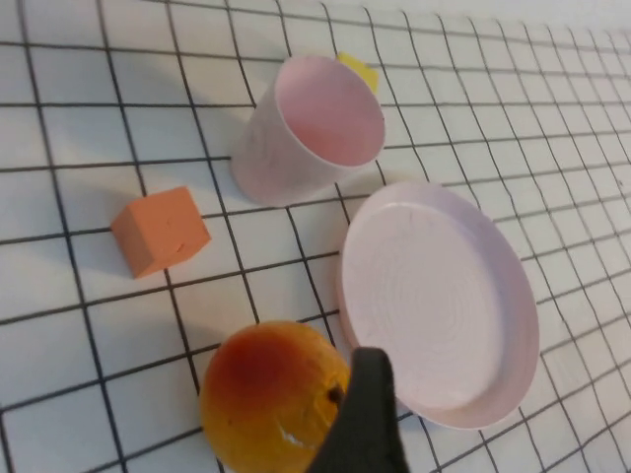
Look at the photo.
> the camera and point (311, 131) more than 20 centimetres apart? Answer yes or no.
Yes
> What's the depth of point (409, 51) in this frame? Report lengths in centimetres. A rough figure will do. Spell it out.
Fifty-six centimetres
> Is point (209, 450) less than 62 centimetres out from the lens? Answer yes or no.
Yes
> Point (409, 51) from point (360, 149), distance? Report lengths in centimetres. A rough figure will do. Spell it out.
Twenty-two centimetres
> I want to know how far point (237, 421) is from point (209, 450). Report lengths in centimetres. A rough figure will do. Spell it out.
Eight centimetres
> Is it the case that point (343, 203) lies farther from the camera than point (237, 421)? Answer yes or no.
Yes
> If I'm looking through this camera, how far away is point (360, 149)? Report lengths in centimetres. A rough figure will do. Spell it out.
Thirty-eight centimetres
